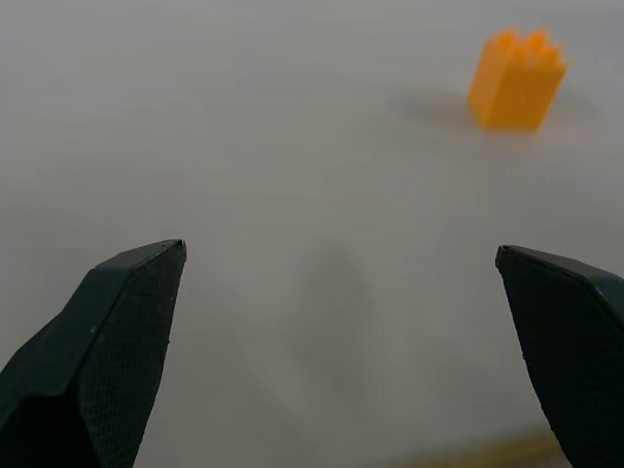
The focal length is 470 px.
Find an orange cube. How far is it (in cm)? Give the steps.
Pixel: (515, 78)
Edge pixels: (500, 130), (534, 31)
Span in pixels = √((534 − 500)² + (130 − 31)²) = 105 px
Real span ≈ 5.4 cm
Depth = focal length × real span ÷ span in pixels = 470 × 5.4 ÷ 105 = 24.2 cm
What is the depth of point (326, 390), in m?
0.13
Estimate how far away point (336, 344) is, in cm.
13.8
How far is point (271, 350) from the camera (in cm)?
13.5
